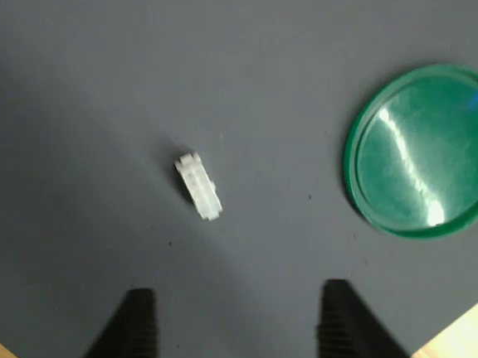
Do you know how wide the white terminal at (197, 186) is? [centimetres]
Looks like 1.1 cm.

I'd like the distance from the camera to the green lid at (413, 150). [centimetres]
The camera is 25.0 cm from the green lid at (413, 150).

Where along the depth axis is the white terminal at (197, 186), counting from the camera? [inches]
Maybe 8.7 in.

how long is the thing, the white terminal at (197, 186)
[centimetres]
I'd put the white terminal at (197, 186) at 3.3 cm.

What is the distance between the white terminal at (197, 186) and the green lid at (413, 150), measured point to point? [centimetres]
Approximately 11.1 cm.

